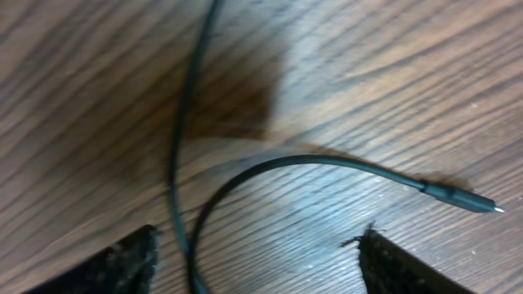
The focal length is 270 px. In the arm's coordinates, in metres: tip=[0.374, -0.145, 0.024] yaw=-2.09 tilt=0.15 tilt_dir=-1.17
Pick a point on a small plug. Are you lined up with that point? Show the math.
Small plug: pixel (451, 195)
Where the gripper would land: (253, 196)
Offset right in the image ~ 0.101 m
Offset up in the image ~ -0.003 m
Image right, in the arm's axes = (cos(yaw), sin(yaw)) = (cos(-2.09), sin(-2.09)) = (-0.496, -0.868)
Image up, in the arm's axes = (-sin(yaw), cos(yaw)) = (0.868, -0.496)
Move = offset right * image right + offset up * image up = 0.101 * (-0.496, -0.868) + (-0.003) * (0.868, -0.496) = (-0.053, -0.086) m
Target = tip + move = (0.374, -0.145) + (-0.053, -0.086) = (0.321, -0.231) m
Length of the move = sqrt((-0.053)**2 + (-0.086)**2) = 0.101 m
Lined up (within 0.02 m)? 0.101 >= 0.02, so no
